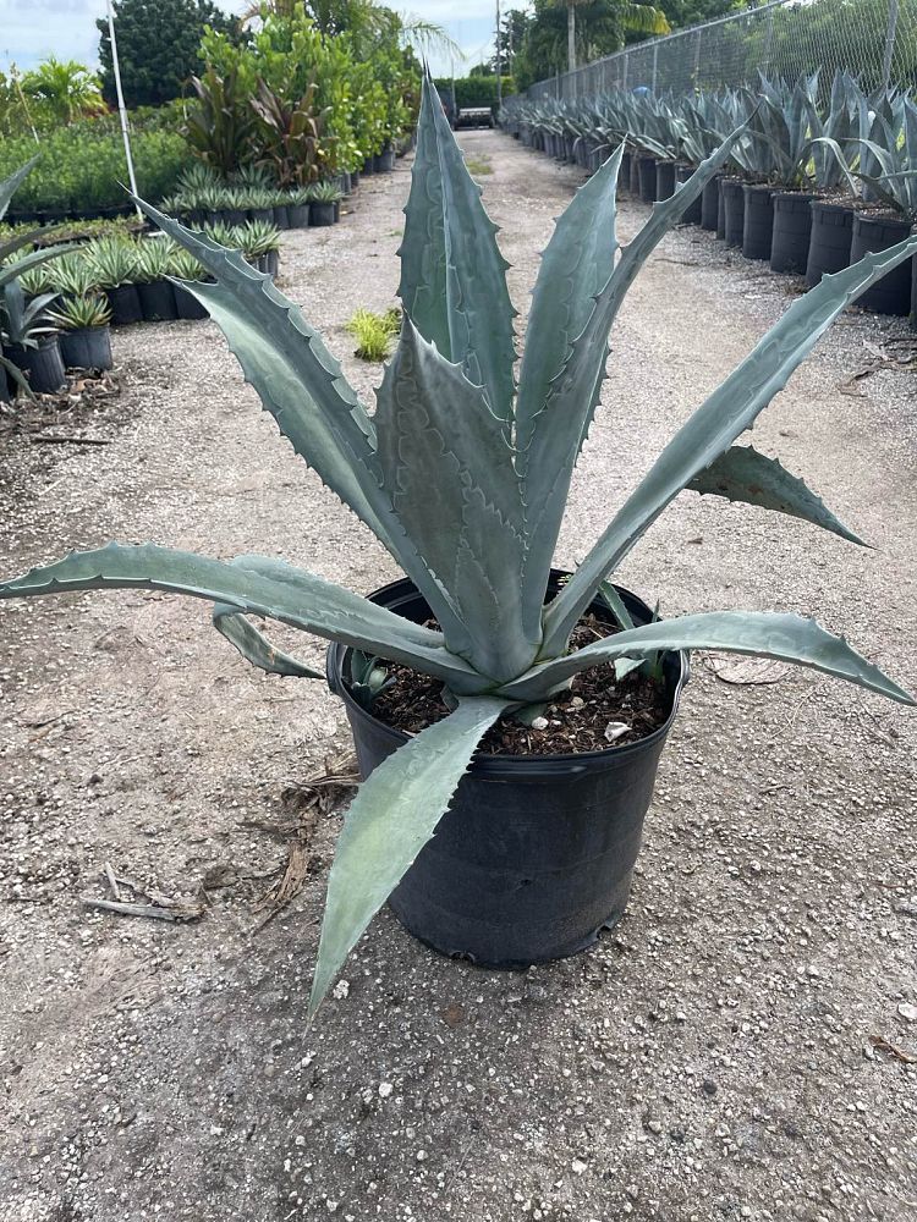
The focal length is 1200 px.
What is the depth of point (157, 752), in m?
1.901
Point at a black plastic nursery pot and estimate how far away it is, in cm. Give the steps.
Location: (522, 834)
Opposite edges: (405, 581), (566, 954)
Apparent size = sqrt((566 - 405)^2 + (954 - 581)^2) = 406 px
Actual size ≈ 47.6 cm
Distance from the camera = focal length * actual size / apparent size = 1200 * 47.6 / 406 = 140.7 cm
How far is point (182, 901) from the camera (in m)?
1.623
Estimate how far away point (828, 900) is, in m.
1.578
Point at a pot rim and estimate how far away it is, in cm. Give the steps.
Location: (501, 758)
Opposite edges: (325, 675), (668, 733)
Apparent size = sqrt((668 - 325)^2 + (733 - 675)^2) = 348 px
Actual size ≈ 36.8 cm
Distance from the camera = focal length * actual size / apparent size = 1200 * 36.8 / 348 = 126.9 cm
